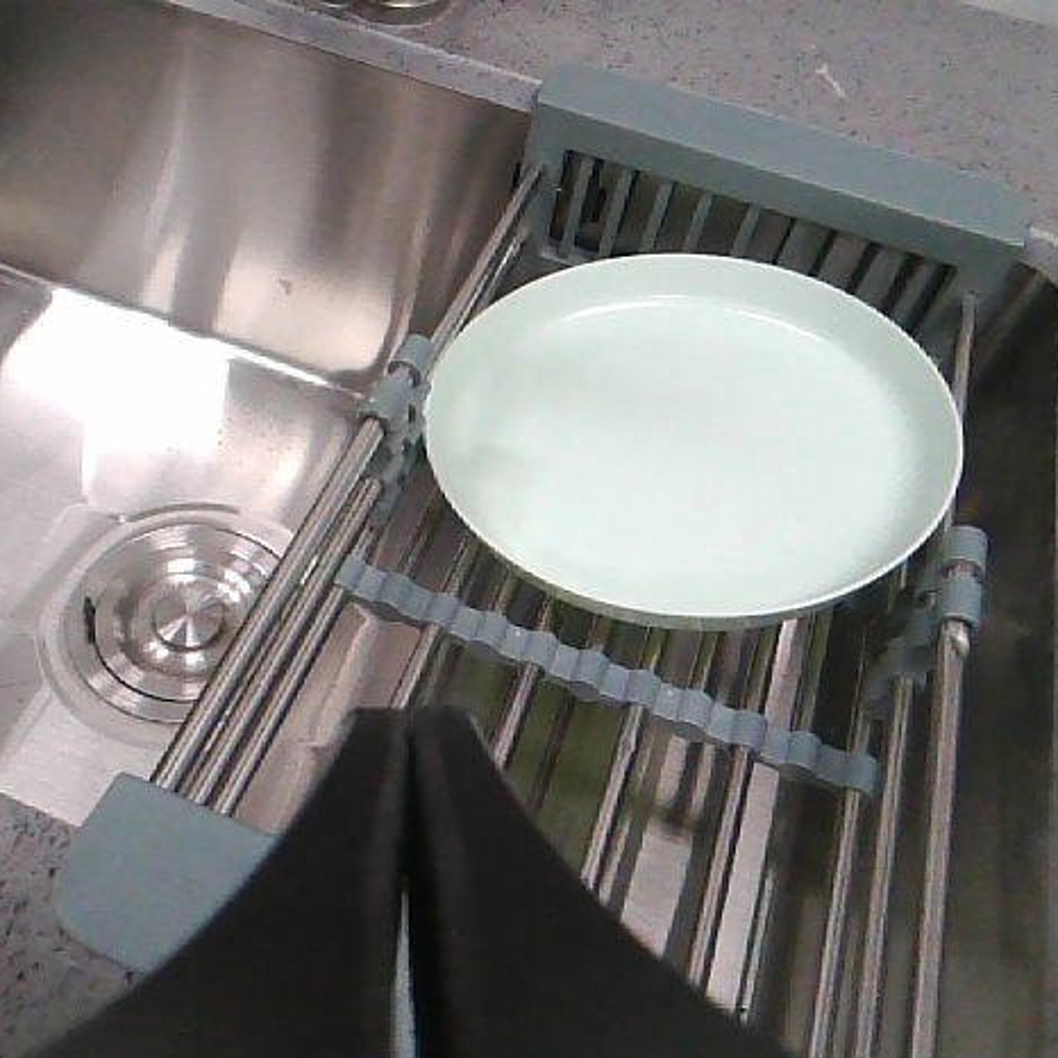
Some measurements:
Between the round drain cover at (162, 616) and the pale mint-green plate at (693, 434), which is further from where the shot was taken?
round drain cover
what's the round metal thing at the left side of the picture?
It's a sink drain with a metal strainer.
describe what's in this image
A pale round dish rests on a metal drying rack with grey-green plastic parts over a stainless steel sink, with dark gripper fingers in the foreground.
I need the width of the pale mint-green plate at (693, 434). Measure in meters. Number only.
0.176
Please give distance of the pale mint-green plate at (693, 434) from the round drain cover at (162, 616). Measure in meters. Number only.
0.258
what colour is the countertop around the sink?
Speckled grey
